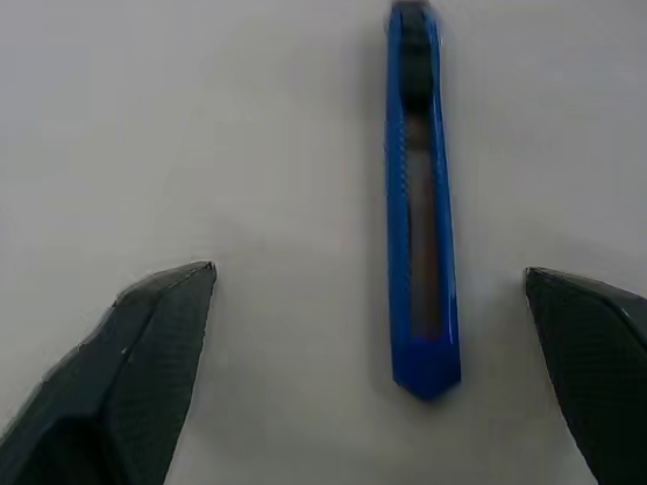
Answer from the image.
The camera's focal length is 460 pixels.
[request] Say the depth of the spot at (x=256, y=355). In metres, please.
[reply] 0.098 metres
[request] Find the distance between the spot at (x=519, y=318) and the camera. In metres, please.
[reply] 0.098 metres
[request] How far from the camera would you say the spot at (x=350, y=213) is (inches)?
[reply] 4.4 inches
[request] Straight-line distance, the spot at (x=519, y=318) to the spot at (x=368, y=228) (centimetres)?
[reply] 4.0 centimetres
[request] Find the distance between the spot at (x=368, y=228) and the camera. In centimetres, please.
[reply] 11.0 centimetres
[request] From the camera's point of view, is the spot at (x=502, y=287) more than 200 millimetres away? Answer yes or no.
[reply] No
